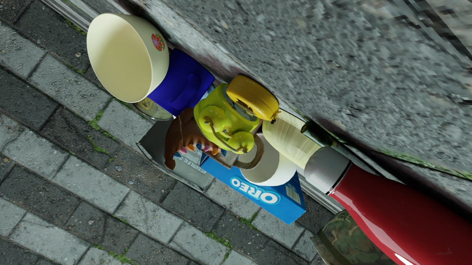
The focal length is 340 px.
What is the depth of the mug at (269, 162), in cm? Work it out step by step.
Edges: (257, 133), (296, 169)
Actual span ~ 9.7 cm
Span in the image = sqrt((296 - 257)**2 + (169 - 133)**2) = 53 px
Depth = focal length * actual span / span in the image = 340 * 9.7 / 53 = 62.2 cm
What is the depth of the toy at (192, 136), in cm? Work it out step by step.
Edges: (165, 165), (206, 137)
Actual span ~ 6.9 cm
Span in the image = sqrt((206 - 165)**2 + (165 - 137)**2) = 50 px
Depth = focal length * actual span / span in the image = 340 * 6.9 / 50 = 46.9 cm
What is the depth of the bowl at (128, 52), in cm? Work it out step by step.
Edges: (128, 14), (128, 102)
Actual span ~ 12.2 cm
Span in the image = 102 - 14 = 88 px
Depth = focal length * actual span / span in the image = 340 * 12.2 / 88 = 47.1 cm
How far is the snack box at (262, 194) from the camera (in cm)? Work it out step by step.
Edges: (203, 153), (299, 216)
Actual span ~ 25.2 cm
Span in the image = sqrt((299 - 203)**2 + (216 - 153)**2) = 115 px
Depth = focal length * actual span / span in the image = 340 * 25.2 / 115 = 74.5 cm
